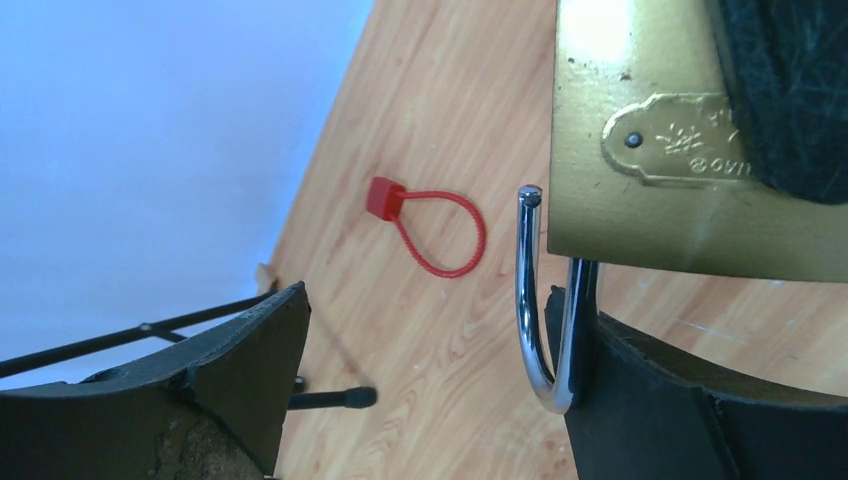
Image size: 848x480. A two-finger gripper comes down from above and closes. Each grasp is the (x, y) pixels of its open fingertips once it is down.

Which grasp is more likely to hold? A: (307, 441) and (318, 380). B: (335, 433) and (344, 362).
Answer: B

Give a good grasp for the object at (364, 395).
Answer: [[339, 427], [342, 370]]

